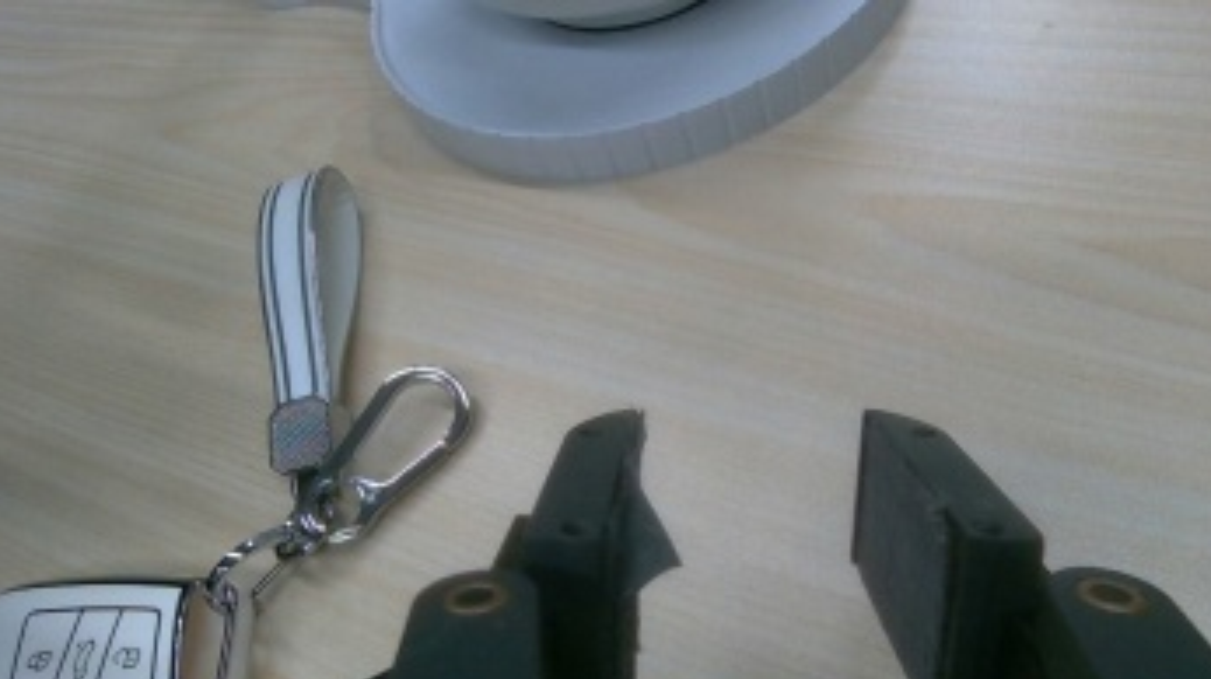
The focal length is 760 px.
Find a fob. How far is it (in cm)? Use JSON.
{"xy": [85, 649], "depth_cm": 15.3}
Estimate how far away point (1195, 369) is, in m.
0.145
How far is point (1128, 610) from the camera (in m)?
0.066
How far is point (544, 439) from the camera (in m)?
0.170
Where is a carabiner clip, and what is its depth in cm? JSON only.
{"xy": [320, 523], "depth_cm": 16.6}
